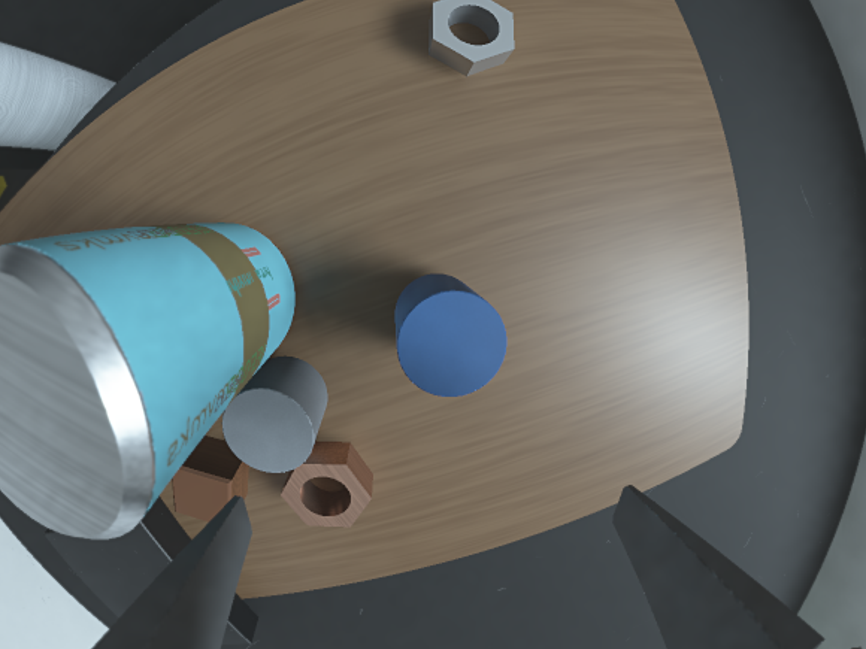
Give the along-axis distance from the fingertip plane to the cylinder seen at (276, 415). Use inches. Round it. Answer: Around 2 inches.
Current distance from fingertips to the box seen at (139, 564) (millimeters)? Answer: Around 216 millimeters.
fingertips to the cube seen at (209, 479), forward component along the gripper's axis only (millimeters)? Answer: Around 54 millimeters.
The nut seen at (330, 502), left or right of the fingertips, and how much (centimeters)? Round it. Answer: Left by 5 centimeters.
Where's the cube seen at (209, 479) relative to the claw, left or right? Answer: Left.
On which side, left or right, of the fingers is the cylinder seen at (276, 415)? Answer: Left.
